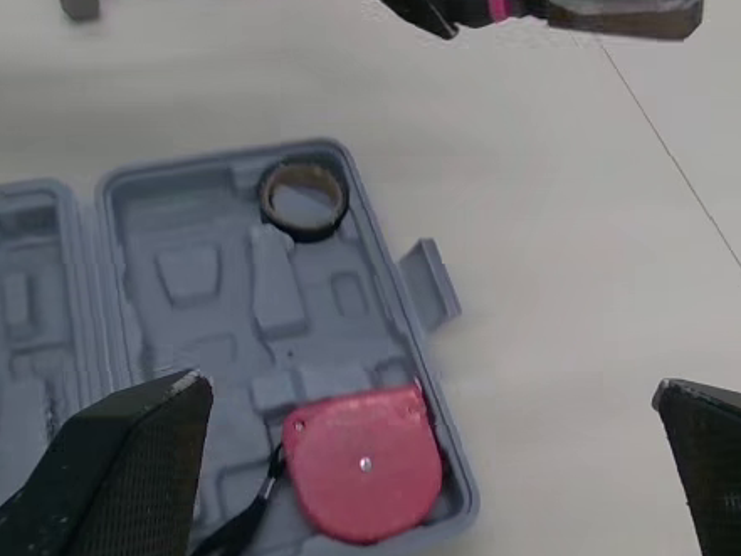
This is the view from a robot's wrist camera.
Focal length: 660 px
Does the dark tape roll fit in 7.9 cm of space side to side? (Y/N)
Y
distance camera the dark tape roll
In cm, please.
31.4 cm
